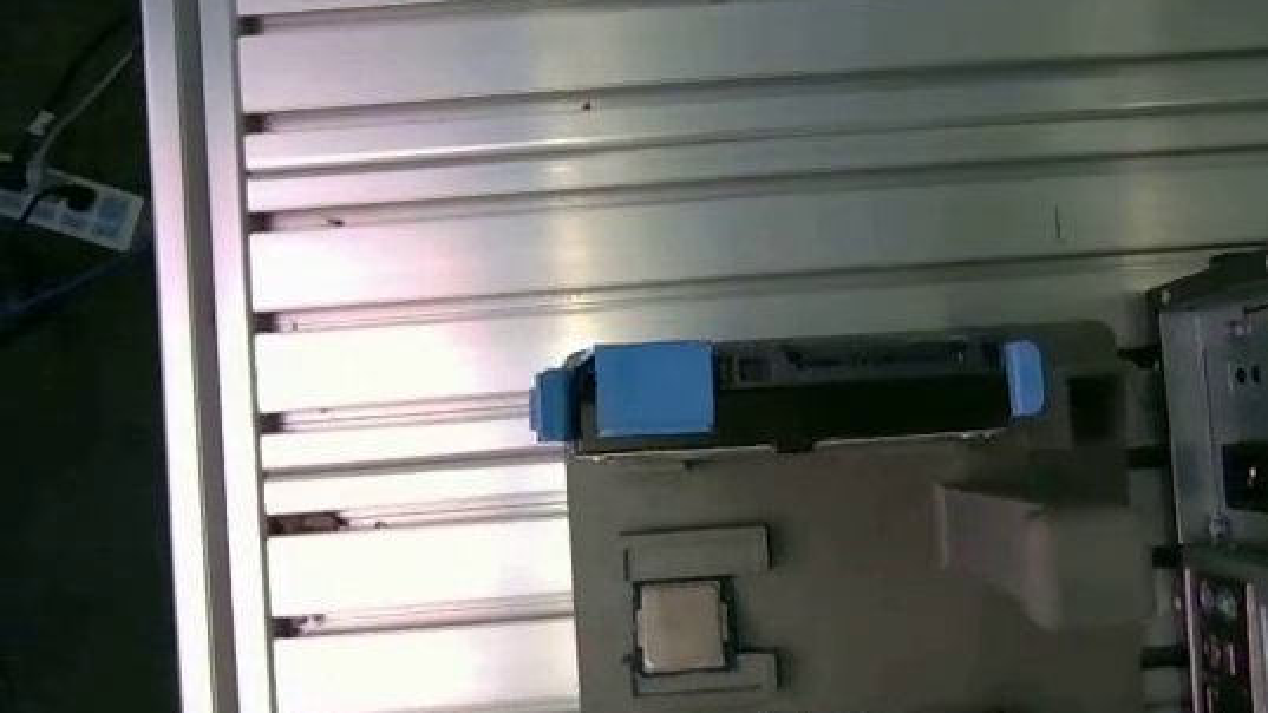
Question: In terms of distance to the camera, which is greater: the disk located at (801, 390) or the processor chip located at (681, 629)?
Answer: the processor chip

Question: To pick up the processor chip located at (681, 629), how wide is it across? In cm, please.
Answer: 3.4cm

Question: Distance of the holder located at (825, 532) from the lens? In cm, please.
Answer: 36.1cm

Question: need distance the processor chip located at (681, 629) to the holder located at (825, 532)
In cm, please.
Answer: 6.6cm

